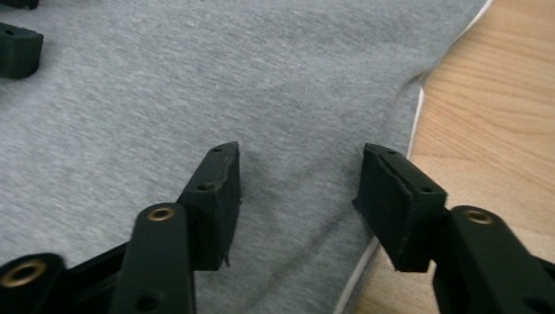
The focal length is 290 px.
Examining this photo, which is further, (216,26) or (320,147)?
(216,26)

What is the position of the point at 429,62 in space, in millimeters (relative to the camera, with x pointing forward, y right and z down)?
(113, 61, -38)

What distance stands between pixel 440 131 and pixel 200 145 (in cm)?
10.1

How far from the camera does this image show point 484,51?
5.53 inches

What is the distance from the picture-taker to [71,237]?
0.092 metres

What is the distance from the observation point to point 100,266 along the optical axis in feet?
0.196

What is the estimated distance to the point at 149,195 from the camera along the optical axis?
9.7cm

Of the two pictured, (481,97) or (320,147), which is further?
(481,97)

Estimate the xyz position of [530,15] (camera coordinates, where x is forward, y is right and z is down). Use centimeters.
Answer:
(14.9, 13.4, -7.5)

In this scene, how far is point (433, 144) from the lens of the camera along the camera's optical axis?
0.121 metres

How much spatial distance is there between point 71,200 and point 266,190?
0.220 ft

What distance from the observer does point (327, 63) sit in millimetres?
116

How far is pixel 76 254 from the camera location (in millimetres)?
89

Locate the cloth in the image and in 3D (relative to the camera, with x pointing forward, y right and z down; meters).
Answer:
[196,85], at (0.115, -0.032, -0.029)

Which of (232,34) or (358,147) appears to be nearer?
(358,147)

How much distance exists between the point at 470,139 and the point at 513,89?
0.121ft

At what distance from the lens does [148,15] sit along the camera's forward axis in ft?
0.426

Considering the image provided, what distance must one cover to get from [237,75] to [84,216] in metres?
0.075
